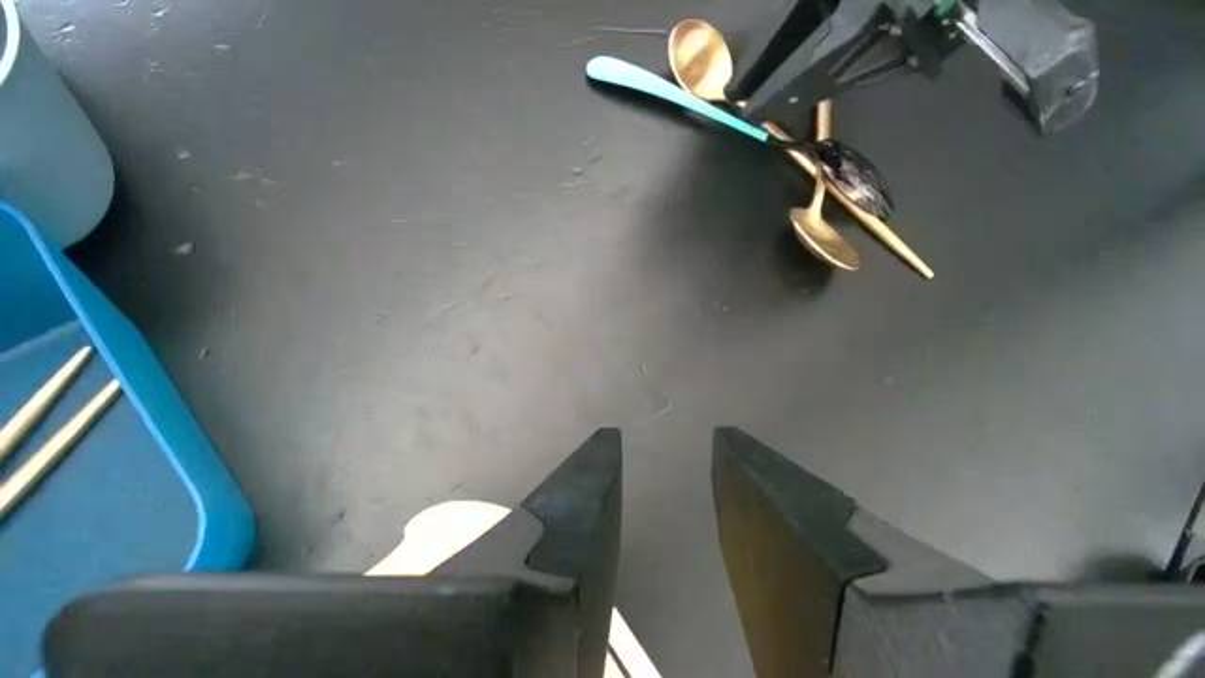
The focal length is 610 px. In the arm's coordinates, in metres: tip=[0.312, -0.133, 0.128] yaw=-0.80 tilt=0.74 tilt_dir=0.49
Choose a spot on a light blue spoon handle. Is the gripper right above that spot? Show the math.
Light blue spoon handle: pixel (609, 68)
Where the gripper would land: (547, 513)
Error right in the picture: about 0.021 m
Error up in the picture: about 0.212 m
Picture right, in the arm's axes = (cos(yaw), sin(yaw)) = (cos(-0.80), sin(-0.80)) = (0.697, -0.717)
Picture up, in the arm's axes = (-sin(yaw), cos(yaw)) = (0.717, 0.697)
Move = error right * picture right + error up * picture up = 0.021 * (0.697, -0.717) + 0.212 * (0.717, 0.697) = (0.167, 0.133) m
New position = tip + move = (0.312, -0.133) + (0.167, 0.133) = (0.479, 0.000) m
Distance to move = sqrt(0.167^2 + 0.133^2) = 0.213 m
Lined up (within 0.02 m)? 0.213 >= 0.02, so no
